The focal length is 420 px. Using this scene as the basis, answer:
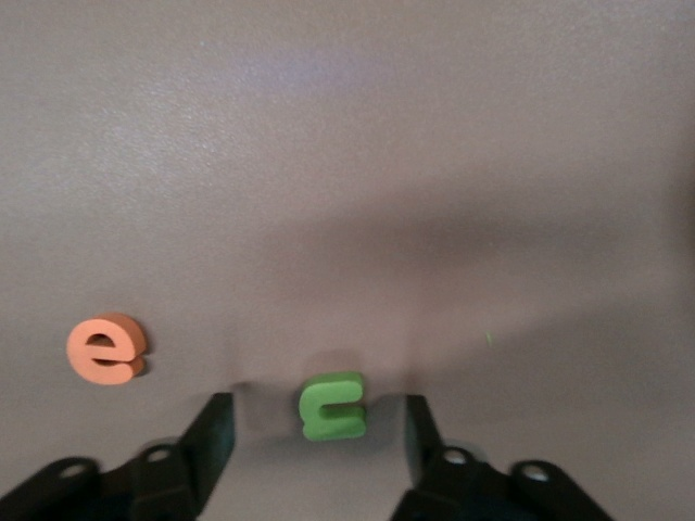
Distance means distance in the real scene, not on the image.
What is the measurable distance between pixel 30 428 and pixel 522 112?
22.1 centimetres

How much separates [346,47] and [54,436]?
7.30 inches

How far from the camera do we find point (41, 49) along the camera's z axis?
0.140 m

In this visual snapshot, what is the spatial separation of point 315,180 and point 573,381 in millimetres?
122

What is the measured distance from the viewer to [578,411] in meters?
0.160

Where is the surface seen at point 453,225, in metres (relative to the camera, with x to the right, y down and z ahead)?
(0.036, -0.013, 0.148)

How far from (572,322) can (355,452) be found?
0.316ft

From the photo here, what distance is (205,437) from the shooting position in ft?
0.416

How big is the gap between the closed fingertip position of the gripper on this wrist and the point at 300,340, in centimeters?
3.2

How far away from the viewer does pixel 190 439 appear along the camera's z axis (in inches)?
4.84

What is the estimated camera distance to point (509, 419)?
0.529ft

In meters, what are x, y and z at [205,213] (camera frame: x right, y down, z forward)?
(-0.051, -0.017, 0.149)

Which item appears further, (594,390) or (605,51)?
(594,390)

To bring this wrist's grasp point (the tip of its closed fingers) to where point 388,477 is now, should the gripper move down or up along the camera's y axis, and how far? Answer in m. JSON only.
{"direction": "down", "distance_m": 0.026}

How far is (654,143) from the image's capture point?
142 millimetres

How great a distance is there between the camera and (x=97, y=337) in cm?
15.4

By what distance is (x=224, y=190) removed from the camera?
14.8 cm

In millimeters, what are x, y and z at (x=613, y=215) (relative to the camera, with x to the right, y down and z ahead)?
(92, -16, 147)

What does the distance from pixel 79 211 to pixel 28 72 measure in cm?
4.9

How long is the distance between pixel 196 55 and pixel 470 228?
0.363 feet

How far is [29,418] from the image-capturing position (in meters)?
0.165

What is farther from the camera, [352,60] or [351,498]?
[351,498]

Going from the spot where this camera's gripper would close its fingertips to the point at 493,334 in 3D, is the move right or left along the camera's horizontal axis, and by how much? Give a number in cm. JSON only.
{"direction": "right", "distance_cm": 6.4}

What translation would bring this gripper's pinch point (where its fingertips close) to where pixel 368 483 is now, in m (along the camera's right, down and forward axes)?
(0.018, 0.029, 0.004)
